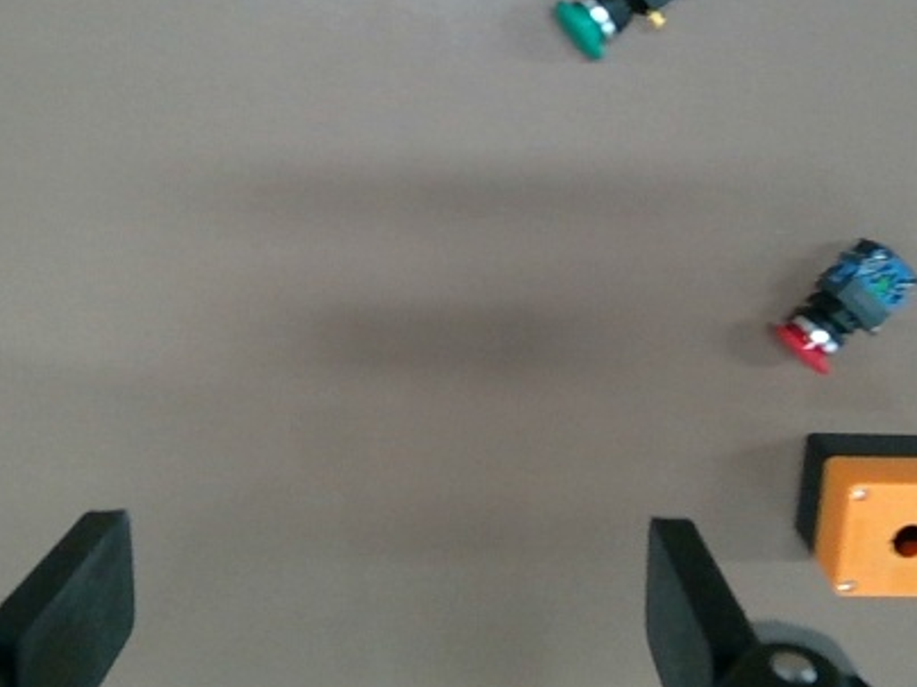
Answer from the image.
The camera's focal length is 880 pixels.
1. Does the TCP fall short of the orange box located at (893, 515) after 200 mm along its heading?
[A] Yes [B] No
[A] Yes
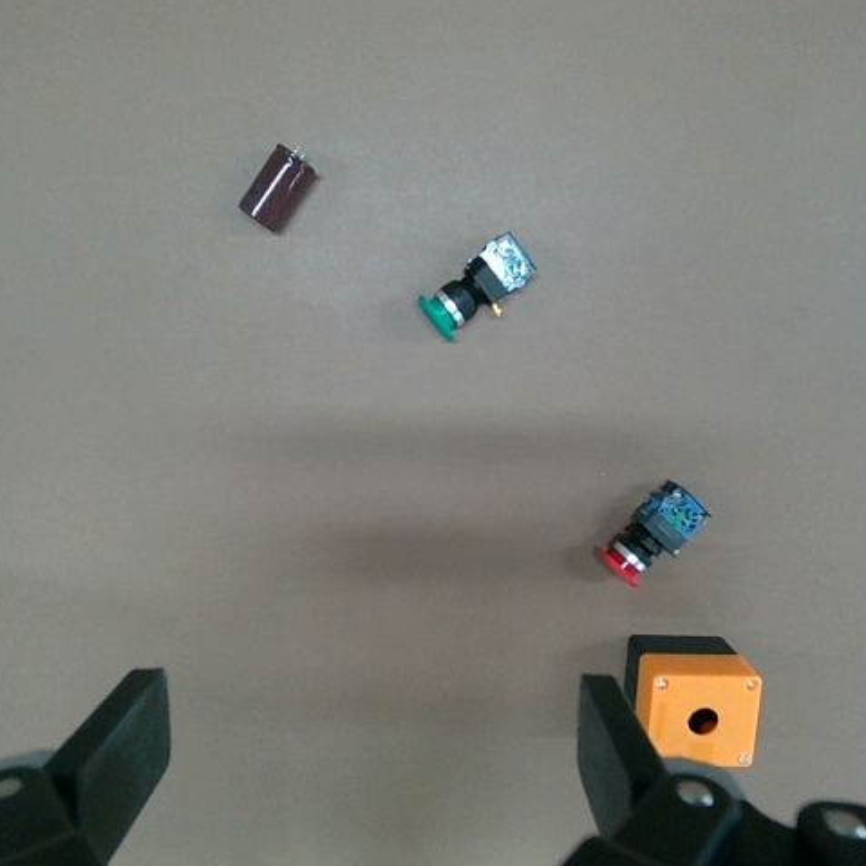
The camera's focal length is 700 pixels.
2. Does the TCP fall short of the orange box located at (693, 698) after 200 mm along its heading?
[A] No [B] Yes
[B] Yes
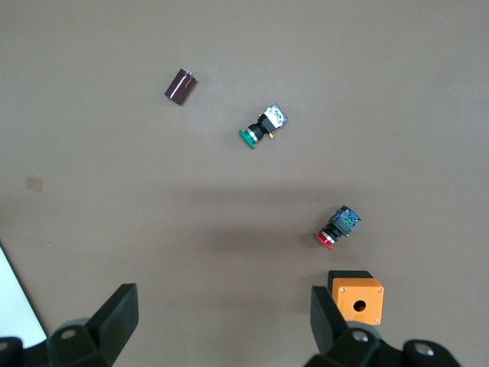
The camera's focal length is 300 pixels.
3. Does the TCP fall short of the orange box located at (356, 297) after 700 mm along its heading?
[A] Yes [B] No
[B] No
